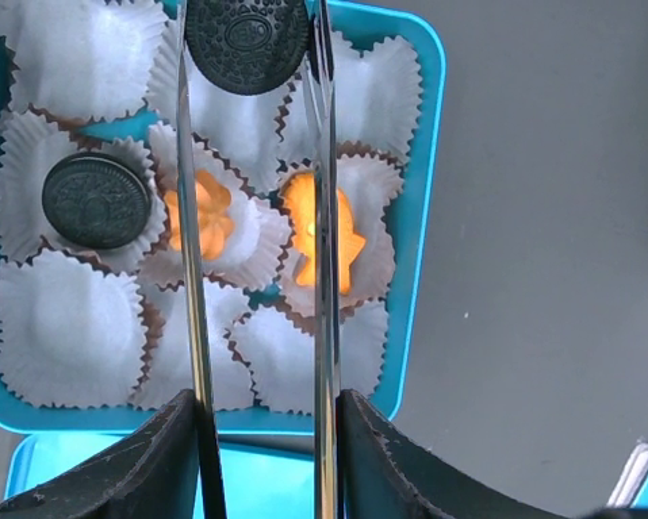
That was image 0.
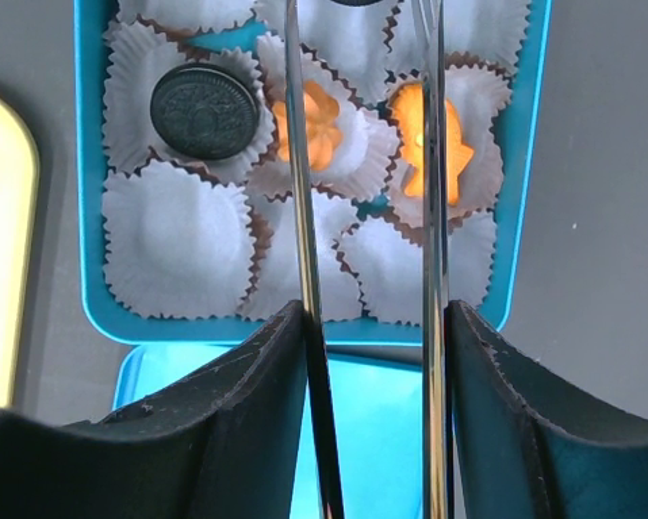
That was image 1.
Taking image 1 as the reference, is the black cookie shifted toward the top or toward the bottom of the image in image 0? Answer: toward the bottom
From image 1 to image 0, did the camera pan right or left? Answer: right
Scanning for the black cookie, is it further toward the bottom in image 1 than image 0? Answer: no
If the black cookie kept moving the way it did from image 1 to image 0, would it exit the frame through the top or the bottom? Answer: the bottom
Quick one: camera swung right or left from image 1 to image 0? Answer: right
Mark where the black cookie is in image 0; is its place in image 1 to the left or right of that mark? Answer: right
